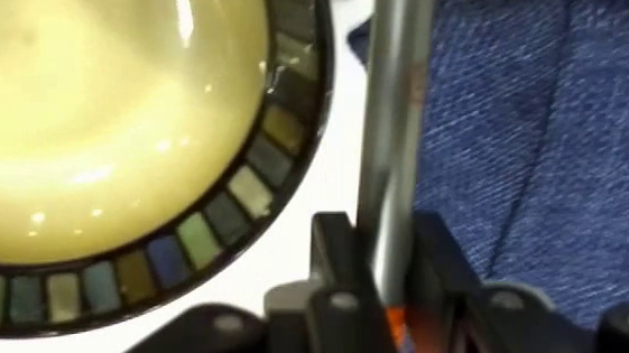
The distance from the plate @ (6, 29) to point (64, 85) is 3.0 centimetres.
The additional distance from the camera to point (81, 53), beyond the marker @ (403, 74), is 14.0 centimetres.
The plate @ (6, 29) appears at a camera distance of 28.3 centimetres.
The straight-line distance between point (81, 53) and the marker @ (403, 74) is 17.6 centimetres.
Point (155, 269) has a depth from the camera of 30.5 centimetres.
